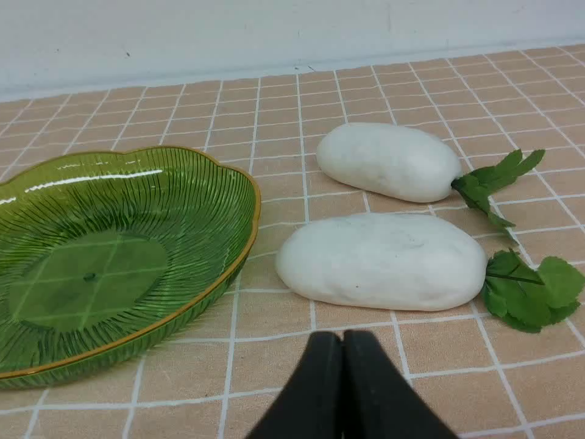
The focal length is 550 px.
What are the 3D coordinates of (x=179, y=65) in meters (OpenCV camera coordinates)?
(-0.147, -0.201, 0.737)

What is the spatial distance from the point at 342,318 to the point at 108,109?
44.9 cm

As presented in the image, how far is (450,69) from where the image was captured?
664 millimetres

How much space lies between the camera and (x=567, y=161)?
1.497ft

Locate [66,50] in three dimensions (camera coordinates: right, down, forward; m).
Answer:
(-0.285, -0.213, 0.724)

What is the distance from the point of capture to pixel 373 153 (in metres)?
0.42

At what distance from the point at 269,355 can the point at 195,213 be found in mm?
154

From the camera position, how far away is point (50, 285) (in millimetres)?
392

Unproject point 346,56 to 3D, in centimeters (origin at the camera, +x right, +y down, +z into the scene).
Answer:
(7.1, -21.5, 72.9)

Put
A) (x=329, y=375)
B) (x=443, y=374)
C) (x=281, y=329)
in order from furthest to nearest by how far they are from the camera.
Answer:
(x=281, y=329) > (x=443, y=374) > (x=329, y=375)

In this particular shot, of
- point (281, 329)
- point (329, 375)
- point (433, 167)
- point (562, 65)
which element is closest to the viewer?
point (329, 375)

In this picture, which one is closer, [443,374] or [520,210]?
[443,374]

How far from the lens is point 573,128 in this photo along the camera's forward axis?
50.3cm

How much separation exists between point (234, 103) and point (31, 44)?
0.28 meters

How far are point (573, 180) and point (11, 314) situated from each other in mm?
420

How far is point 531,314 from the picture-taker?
303mm

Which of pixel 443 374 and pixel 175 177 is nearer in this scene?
pixel 443 374

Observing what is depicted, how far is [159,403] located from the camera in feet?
0.98

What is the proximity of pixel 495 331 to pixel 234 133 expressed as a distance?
35.2cm

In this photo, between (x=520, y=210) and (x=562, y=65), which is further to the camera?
(x=562, y=65)

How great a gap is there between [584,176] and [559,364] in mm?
208

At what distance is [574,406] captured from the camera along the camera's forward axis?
0.26m

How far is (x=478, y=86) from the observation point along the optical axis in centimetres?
61.1
